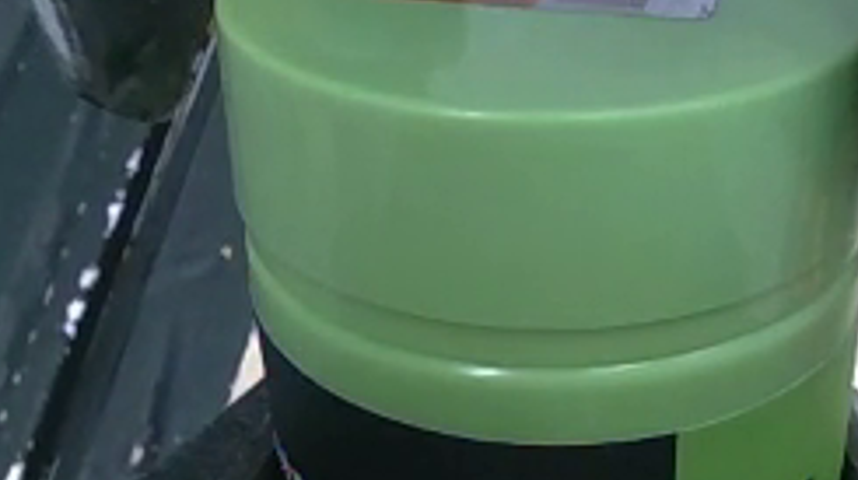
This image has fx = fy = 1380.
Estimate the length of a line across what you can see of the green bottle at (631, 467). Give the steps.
Actual size: about 4.4 cm
Opposite edges: (285, 467), (838, 467)
Size in the image = 838 - 285 = 553 px
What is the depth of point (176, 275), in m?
0.338
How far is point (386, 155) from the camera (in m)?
0.085
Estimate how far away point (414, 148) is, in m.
0.083
